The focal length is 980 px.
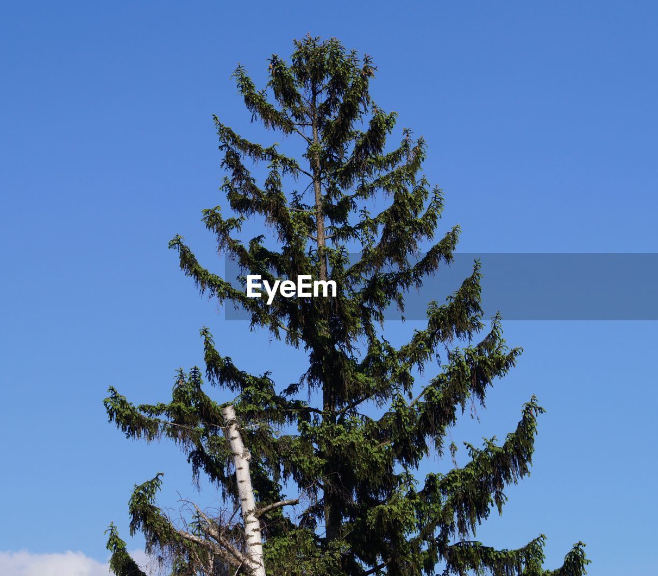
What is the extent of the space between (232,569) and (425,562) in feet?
11.5

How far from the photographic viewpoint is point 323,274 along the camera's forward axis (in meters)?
21.3

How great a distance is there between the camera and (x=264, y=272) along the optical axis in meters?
21.0

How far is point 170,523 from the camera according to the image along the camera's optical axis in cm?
1743

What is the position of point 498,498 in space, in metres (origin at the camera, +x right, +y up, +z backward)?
(3.09, -3.83, -17.91)

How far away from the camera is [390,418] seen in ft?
62.0

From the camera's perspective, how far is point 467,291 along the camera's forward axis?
19.9 meters

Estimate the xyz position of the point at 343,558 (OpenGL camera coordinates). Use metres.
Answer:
(0.27, -5.12, -18.60)

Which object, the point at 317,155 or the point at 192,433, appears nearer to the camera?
the point at 192,433

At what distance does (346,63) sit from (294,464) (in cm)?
961

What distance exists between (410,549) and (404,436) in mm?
2173

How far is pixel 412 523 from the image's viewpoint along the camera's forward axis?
17319 mm

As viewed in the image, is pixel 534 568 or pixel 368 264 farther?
pixel 368 264

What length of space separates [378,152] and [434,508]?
8.46 m

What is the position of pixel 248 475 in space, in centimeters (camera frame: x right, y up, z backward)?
(-155, -360, -1885)

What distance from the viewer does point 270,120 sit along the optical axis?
2299cm

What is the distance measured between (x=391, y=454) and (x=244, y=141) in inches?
312

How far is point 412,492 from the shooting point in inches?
711

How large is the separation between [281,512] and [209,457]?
1783 millimetres

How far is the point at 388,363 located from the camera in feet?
66.3

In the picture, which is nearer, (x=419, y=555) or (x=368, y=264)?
(x=419, y=555)
